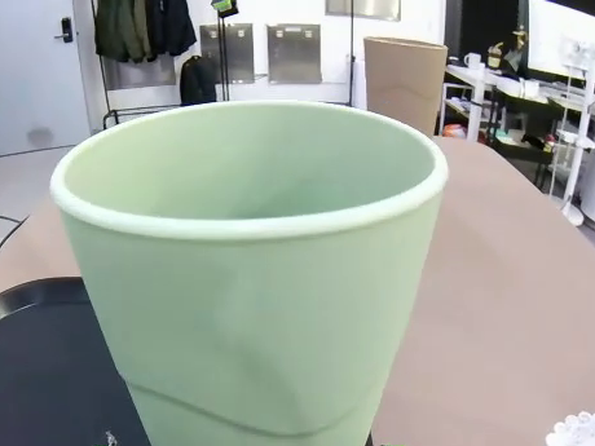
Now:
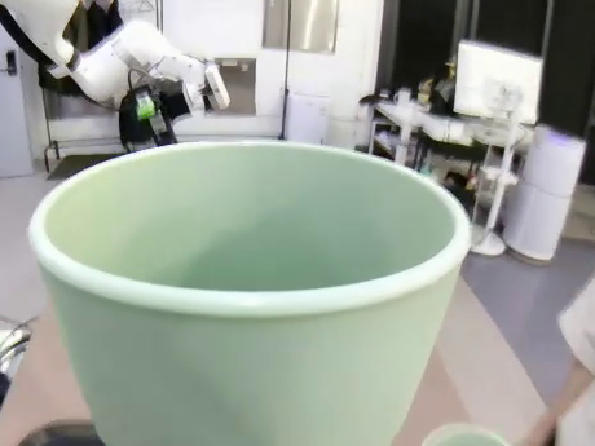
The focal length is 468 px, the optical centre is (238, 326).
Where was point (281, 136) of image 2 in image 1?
[349, 102]
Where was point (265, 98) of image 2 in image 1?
[331, 65]
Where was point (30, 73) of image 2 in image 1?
[87, 39]
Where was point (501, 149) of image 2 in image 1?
[577, 113]
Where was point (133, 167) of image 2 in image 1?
moved
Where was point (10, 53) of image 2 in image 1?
[66, 20]
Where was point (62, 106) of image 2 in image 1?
[122, 75]
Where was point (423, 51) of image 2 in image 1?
[490, 19]
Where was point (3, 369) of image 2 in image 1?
hidden
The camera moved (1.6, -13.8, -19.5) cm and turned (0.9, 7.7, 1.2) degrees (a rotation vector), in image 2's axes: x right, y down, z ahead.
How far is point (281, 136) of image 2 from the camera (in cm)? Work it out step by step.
Match in image 1: (349, 102)
Lens distortion: too large to triangulate
Depth by eye ≈ 384.5 cm
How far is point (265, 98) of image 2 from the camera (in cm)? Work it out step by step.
Match in image 1: (331, 65)
Lens distortion: too large to triangulate
Depth by eye ≈ 362.5 cm
